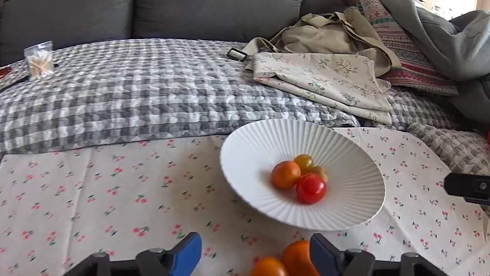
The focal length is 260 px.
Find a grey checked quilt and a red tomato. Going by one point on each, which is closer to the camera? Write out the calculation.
Grey checked quilt: pixel (123, 91), depth ≈ 37.6 cm
Red tomato: pixel (311, 186), depth ≈ 30.7 cm
Comparison: 30.7 < 37.6
Answer: red tomato
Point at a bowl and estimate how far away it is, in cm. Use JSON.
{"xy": [250, 153], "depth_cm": 35.2}
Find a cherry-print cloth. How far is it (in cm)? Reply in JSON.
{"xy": [52, 208], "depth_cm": 25.5}
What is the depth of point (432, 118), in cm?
57.3
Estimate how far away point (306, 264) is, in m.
0.225
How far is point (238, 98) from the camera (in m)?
0.430
